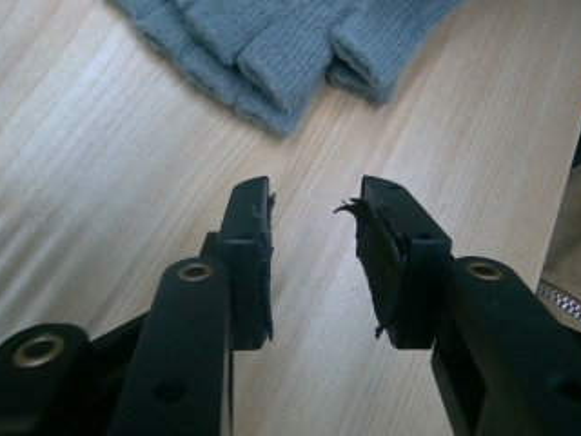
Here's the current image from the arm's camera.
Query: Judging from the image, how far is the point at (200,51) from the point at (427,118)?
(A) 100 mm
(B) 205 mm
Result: (A)
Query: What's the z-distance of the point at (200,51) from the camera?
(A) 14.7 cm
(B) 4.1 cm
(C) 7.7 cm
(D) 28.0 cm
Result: (A)
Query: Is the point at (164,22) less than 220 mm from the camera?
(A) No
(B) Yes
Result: (B)
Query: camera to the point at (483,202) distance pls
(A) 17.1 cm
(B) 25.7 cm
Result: (A)
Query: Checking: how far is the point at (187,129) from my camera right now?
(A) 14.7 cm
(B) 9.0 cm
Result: (A)
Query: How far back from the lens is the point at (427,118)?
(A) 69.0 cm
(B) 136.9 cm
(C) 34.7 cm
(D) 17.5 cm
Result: (D)
